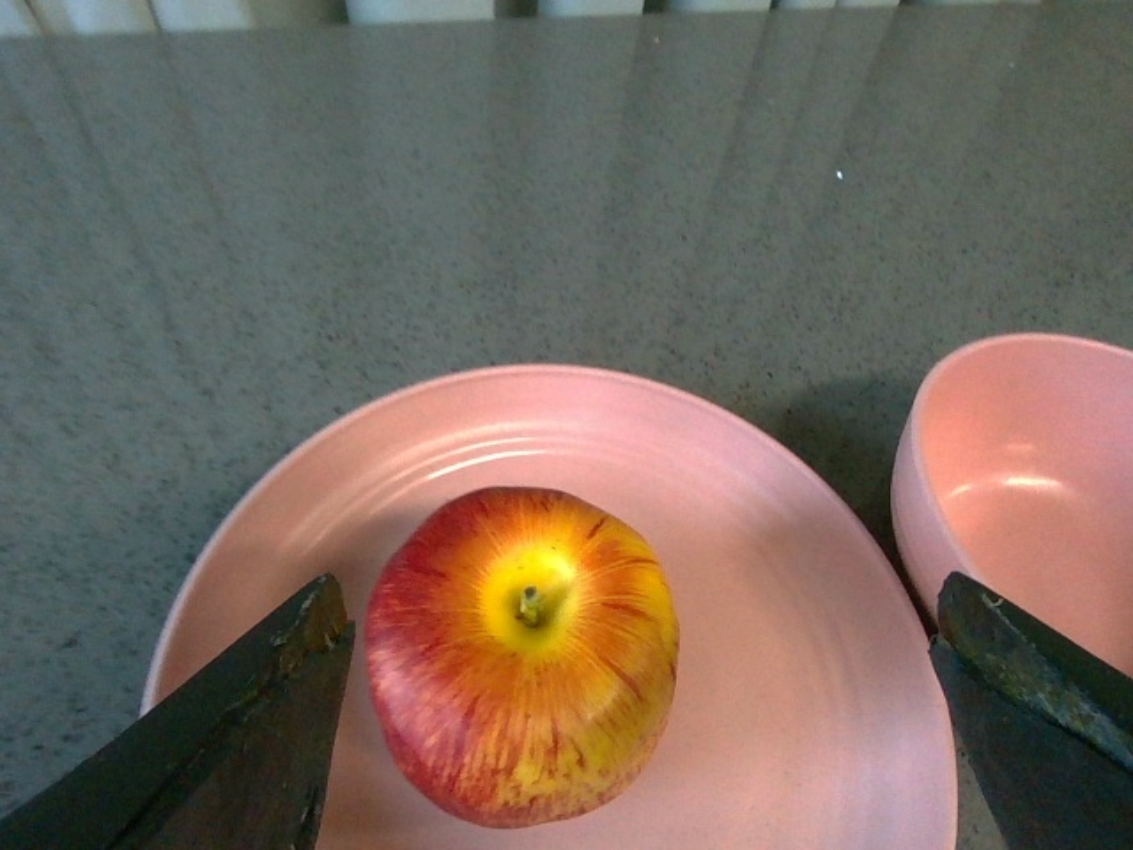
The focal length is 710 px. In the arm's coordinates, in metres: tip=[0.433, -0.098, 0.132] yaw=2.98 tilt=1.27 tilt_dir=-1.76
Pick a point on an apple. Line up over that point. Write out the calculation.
Apple: at (524, 656)
Going straight down, the gripper lands at: (591, 693)
Offset right in the picture: about -0.013 m
Offset up in the picture: about 0.007 m
Picture right, in the arm's axes = (cos(yaw), sin(yaw)) = (cos(2.98), sin(2.98)) = (-0.987, 0.161)
Picture up, in the arm's axes = (-sin(yaw), cos(yaw)) = (-0.161, -0.987)
Move = offset right * picture right + offset up * picture up = -0.013 * (-0.987, 0.161) + 0.007 * (-0.161, -0.987) = (0.012, -0.009) m
Target = tip + move = (0.433, -0.098) + (0.012, -0.009) = (0.445, -0.107) m
Length of the move = sqrt(0.012^2 + (-0.009)^2) = 0.015 m
Lined up before moving (within 0.02 m)? 0.015 < 0.02, so yes
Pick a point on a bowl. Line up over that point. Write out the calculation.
Bowl: at (1020, 496)
Going straight down, the gripper lands at: (591, 693)
Offset right in the picture: about 0.167 m
Offset up in the picture: about 0.105 m
Picture right, in the arm's axes = (cos(yaw), sin(yaw)) = (cos(2.98), sin(2.98)) = (-0.987, 0.161)
Picture up, in the arm's axes = (-sin(yaw), cos(yaw)) = (-0.161, -0.987)
Move = offset right * picture right + offset up * picture up = 0.167 * (-0.987, 0.161) + 0.105 * (-0.161, -0.987) = (-0.182, -0.077) m
Target = tip + move = (0.433, -0.098) + (-0.182, -0.077) = (0.251, -0.175) m
Length of the move = sqrt((-0.182)^2 + (-0.077)^2) = 0.198 m
Lined up before moving (within 0.02 m)? 0.198 >= 0.02, so no
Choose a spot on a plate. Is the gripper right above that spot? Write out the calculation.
Plate: at (779, 622)
Going straight down, the gripper lands at: (591, 693)
Offset right in the picture: about 0.065 m
Offset up in the picture: about 0.049 m
Picture right, in the arm's axes = (cos(yaw), sin(yaw)) = (cos(2.98), sin(2.98)) = (-0.987, 0.161)
Picture up, in the arm's axes = (-sin(yaw), cos(yaw)) = (-0.161, -0.987)
Move = offset right * picture right + offset up * picture up = 0.065 * (-0.987, 0.161) + 0.049 * (-0.161, -0.987) = (-0.072, -0.038) m
Target = tip + move = (0.433, -0.098) + (-0.072, -0.038) = (0.361, -0.136) m
Length of the move = sqrt((-0.072)^2 + (-0.038)^2) = 0.081 m
Lined up (within 0.02 m)? 0.081 >= 0.02, so no
